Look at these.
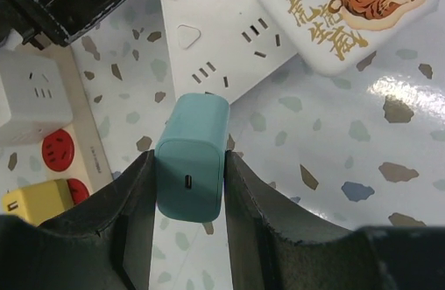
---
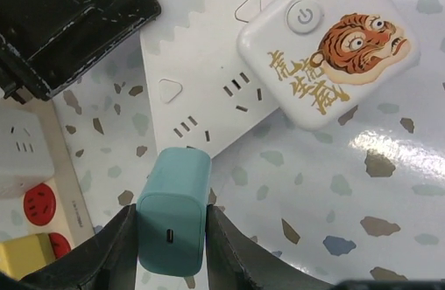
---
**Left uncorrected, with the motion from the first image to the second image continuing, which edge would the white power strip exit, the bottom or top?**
Bottom

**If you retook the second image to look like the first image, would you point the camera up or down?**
Down

